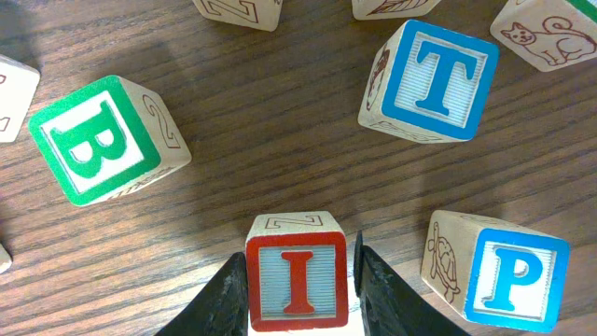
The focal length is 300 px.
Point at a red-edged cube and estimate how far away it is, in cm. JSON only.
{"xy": [297, 239], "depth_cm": 8.7}
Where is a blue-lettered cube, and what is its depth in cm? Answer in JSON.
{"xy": [494, 267], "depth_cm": 9.1}
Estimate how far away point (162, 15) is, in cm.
11.5
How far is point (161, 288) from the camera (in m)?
0.120
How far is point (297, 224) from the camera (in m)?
0.098
